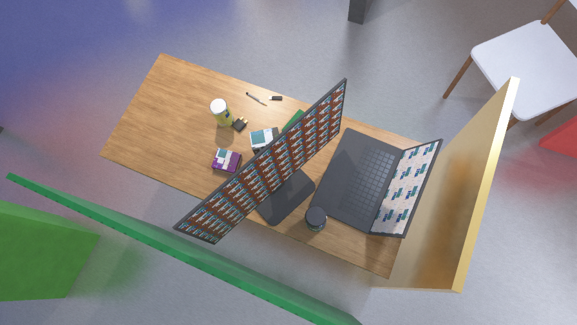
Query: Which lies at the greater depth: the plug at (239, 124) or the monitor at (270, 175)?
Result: plug
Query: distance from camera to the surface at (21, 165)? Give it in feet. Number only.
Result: 7.5
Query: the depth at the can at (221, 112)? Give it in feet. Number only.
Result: 4.3
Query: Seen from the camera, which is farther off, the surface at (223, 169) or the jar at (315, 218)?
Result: surface at (223, 169)
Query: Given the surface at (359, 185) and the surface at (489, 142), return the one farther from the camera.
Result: surface at (359, 185)
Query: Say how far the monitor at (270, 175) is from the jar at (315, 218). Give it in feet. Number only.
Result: 0.7
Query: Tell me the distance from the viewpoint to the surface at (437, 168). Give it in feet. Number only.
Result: 4.3
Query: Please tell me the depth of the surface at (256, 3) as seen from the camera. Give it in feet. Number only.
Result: 8.4
